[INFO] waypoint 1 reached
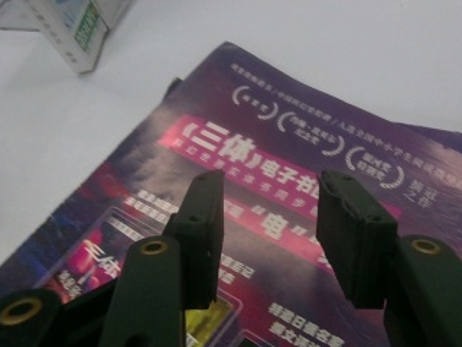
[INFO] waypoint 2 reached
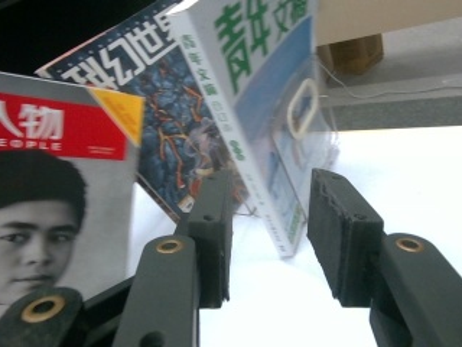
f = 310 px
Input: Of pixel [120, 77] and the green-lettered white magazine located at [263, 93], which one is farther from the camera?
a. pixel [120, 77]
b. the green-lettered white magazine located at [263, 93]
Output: a
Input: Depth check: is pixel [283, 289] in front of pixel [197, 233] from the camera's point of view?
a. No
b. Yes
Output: a
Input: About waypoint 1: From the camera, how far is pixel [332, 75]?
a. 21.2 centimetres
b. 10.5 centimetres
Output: a
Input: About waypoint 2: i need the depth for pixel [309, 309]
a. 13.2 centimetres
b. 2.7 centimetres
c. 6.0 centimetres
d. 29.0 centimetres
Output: d
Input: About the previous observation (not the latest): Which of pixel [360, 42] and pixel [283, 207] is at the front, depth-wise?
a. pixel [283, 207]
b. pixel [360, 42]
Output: a
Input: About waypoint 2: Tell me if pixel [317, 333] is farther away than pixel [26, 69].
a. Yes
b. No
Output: b
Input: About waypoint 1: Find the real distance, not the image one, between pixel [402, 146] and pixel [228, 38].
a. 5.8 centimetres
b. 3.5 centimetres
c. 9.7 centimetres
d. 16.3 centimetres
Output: d
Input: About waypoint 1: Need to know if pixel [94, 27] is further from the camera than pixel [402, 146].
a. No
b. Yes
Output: b
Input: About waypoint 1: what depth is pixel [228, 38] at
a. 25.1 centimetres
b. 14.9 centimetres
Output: a
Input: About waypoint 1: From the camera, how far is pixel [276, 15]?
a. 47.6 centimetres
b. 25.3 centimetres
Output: b
